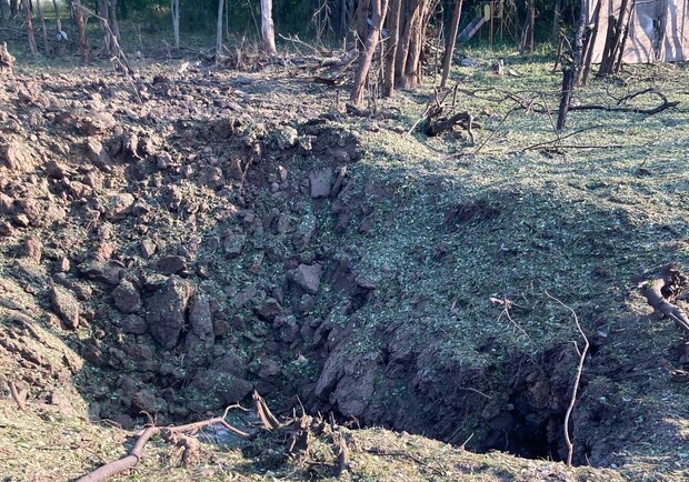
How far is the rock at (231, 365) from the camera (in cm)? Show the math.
Endpoints: (212, 364), (246, 364)
True size: about 25.5 cm
Size in the image = 246 - 212 = 34 px
Focal length: about 850 px
Depth = focal length * true size / size in the image = 850 * 25.5 / 34 = 637.5 cm
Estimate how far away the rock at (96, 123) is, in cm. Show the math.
Endpoints: (78, 129), (114, 118)
True size: about 34.8 cm
Size in the image = sqrt((114 - 78)^2 + (129 - 118)^2) = 38 px
Depth = focal length * true size / size in the image = 850 * 34.8 / 38 = 778.4 cm
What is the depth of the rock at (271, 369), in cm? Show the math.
Endpoints: (258, 371), (281, 371)
True size: about 17.6 cm
Size in the image = 281 - 258 = 23 px
Depth = focal length * true size / size in the image = 850 * 17.6 / 23 = 650.4 cm
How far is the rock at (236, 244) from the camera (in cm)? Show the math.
Endpoints: (234, 233), (234, 257)
True size: about 20.4 cm
Size in the image = 257 - 233 = 24 px
Depth = focal length * true size / size in the image = 850 * 20.4 / 24 = 722.5 cm
